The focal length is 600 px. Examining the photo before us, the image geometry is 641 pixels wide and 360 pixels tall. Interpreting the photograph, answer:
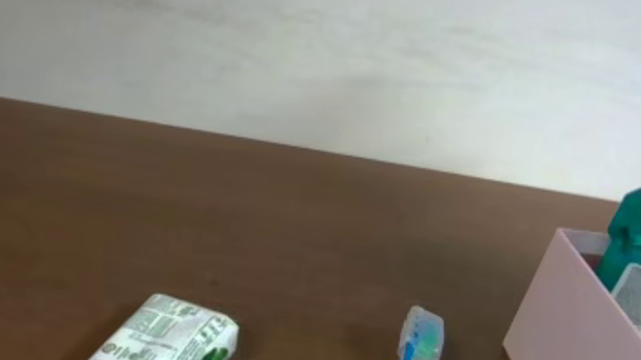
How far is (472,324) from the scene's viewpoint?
414mm

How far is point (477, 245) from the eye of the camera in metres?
0.517

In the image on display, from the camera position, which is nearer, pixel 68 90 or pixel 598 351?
pixel 598 351

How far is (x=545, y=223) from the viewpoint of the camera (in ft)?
1.903

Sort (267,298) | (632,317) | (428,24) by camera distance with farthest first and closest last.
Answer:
(428,24), (267,298), (632,317)

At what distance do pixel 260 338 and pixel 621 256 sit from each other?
0.695 feet

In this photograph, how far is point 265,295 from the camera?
397 millimetres

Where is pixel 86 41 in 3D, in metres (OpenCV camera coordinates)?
(-0.231, -0.137, 0.579)

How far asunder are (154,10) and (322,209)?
25.2cm

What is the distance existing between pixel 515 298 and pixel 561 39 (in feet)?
0.887

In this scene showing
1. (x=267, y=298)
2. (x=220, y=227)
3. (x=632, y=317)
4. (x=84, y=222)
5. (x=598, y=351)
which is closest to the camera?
(x=598, y=351)

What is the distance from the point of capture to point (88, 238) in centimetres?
41.3

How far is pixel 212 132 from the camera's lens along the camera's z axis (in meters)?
0.623

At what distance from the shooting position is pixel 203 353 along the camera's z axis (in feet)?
0.974

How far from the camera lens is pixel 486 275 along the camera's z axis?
1.562ft

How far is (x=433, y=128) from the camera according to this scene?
626 mm

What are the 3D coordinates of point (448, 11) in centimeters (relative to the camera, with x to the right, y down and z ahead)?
(11.8, -15.6, 57.3)

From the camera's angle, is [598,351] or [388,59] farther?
[388,59]

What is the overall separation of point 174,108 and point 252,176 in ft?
0.427

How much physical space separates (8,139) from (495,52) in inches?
18.24

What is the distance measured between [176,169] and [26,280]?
19.7cm

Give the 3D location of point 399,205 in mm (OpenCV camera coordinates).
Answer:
(71, 24, 556)

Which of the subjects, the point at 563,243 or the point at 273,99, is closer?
the point at 563,243
